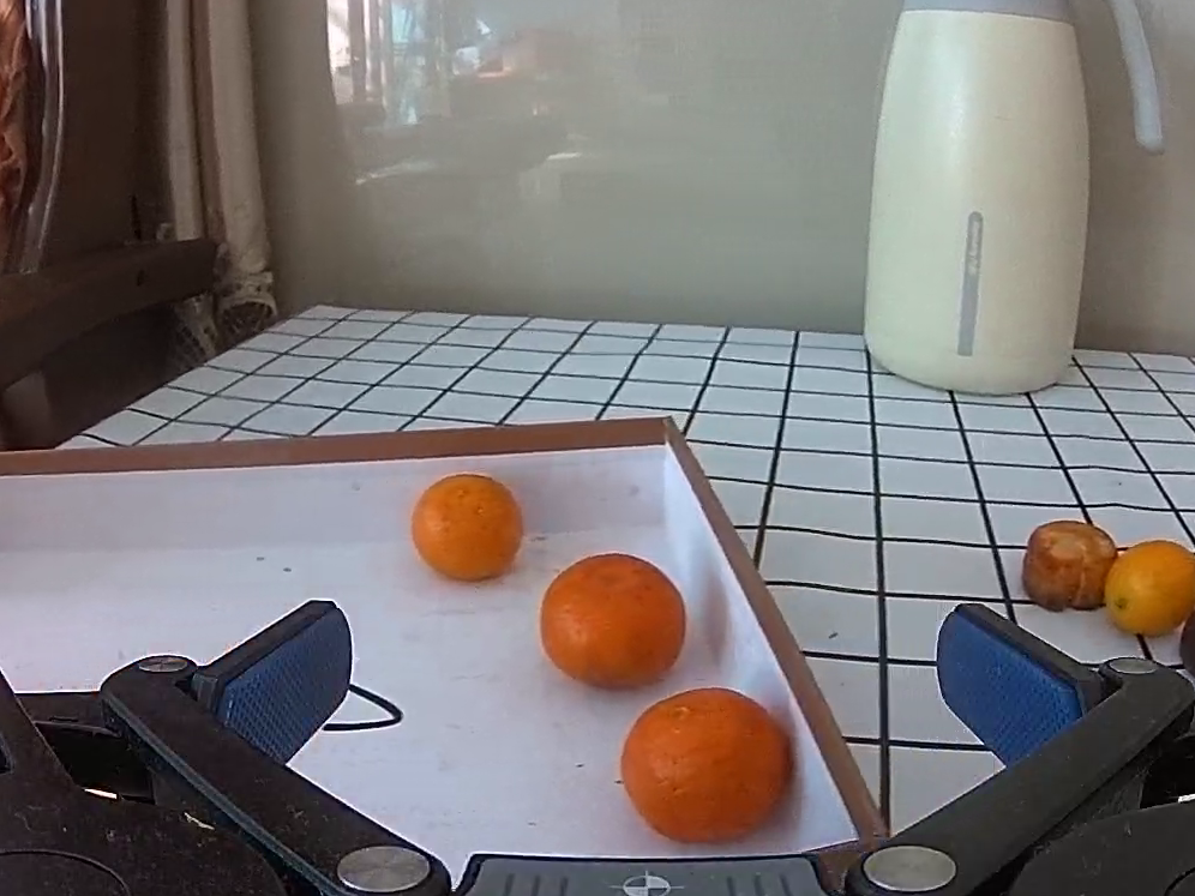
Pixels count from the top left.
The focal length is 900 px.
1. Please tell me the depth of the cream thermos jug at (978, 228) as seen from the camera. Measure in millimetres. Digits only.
452
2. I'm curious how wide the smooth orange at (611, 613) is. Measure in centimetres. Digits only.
4.1
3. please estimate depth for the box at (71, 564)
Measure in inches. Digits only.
11.9
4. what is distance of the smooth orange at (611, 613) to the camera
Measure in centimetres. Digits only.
24.4
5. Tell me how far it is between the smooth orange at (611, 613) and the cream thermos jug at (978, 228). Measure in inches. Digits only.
12.5
